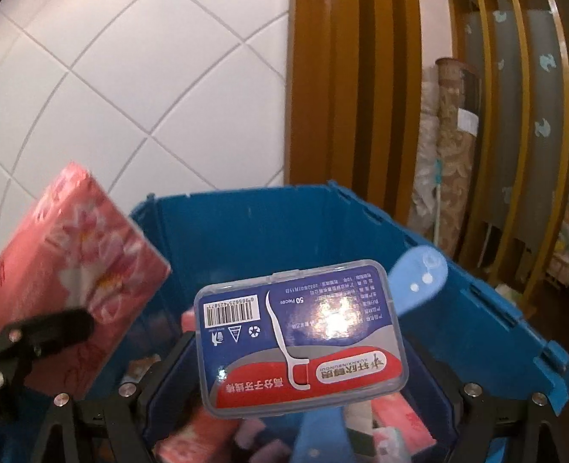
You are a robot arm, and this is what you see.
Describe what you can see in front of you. A flat plastic pack with a barcode and a blue and red label is held up close, between dark gripper fingers. Behind it is a large open container with assorted items inside, and a pink floral package is at the left. In the background are a white wall with diagonal lines, brown vertical panels and some tall rolls.
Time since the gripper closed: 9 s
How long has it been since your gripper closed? It has been 9 seconds since my gripper closed.
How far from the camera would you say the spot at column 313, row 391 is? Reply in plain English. The camera is separated from the spot at column 313, row 391 by 8.0 cm.
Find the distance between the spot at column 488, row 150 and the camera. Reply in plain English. From the viewpoint of this photo, the spot at column 488, row 150 is 88.9 cm away.
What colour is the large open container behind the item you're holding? Dark blue
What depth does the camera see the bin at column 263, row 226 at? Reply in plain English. The estimated depth of the bin at column 263, row 226 from the camera is 57.1 cm.
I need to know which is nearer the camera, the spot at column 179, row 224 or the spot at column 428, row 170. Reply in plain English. In the depth comparison of the spot at column 179, row 224 and the spot at column 428, row 170, the closer one is the spot at column 179, row 224.
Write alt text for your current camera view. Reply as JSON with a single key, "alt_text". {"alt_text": "A robot gripper holds a flat labelled plastic pack above a large open container of assorted items."}
